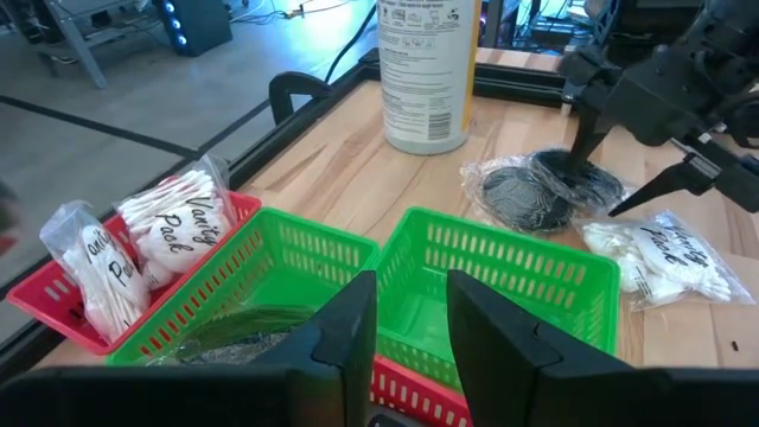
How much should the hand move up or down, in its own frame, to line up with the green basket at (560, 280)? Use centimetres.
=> Go 8.3cm down.
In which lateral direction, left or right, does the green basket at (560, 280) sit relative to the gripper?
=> I'm going with right.
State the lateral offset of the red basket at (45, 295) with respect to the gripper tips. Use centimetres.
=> Roughly 26.1cm left.
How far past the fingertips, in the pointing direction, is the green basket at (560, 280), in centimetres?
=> It's 15.0cm.
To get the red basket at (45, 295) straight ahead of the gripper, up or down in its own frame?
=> It's down in the gripper's frame.
